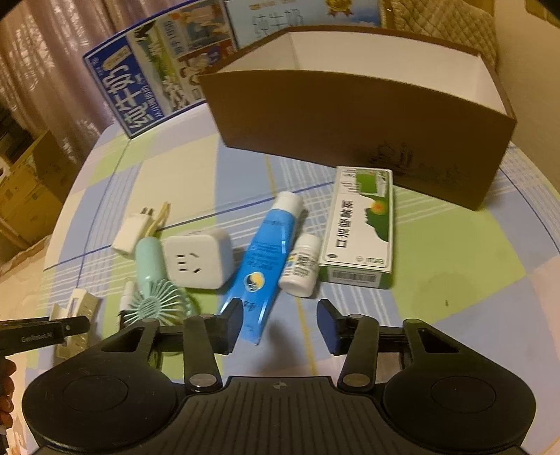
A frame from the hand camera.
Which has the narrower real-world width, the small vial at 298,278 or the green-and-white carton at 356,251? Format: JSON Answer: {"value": "small vial"}
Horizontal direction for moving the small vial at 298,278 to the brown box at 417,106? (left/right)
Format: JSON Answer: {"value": "right"}
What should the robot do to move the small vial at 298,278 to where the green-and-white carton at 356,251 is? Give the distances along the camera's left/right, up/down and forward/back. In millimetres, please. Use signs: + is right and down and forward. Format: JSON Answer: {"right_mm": 44, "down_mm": -20, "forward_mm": -3}
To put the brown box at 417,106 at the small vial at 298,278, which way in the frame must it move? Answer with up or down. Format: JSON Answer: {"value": "down"}
